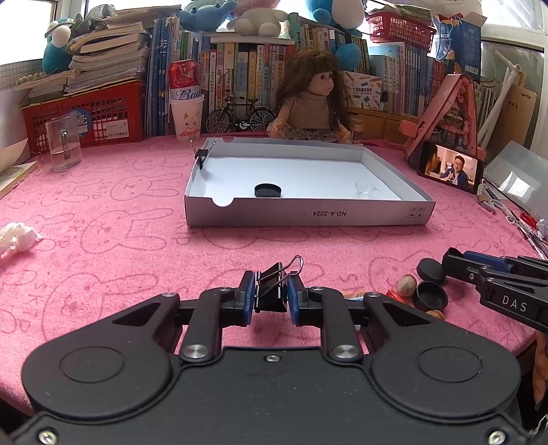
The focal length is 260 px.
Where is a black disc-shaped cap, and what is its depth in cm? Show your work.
Location: (268, 190)
Edges: (254, 190), (281, 190)
Span in pixels = 281 - 254 = 27 px
True span ≈ 3.5 cm
Depth = focal length × true span / span in pixels = 260 × 3.5 / 27 = 33.7 cm
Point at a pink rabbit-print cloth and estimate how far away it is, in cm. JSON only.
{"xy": [113, 246], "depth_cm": 21.8}
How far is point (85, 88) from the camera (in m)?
0.426
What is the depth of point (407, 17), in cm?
50.0
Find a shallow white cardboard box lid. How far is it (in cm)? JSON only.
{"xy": [308, 213], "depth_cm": 26.6}
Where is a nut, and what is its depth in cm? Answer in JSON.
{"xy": [407, 284], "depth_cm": 19.4}
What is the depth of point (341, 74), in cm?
52.4
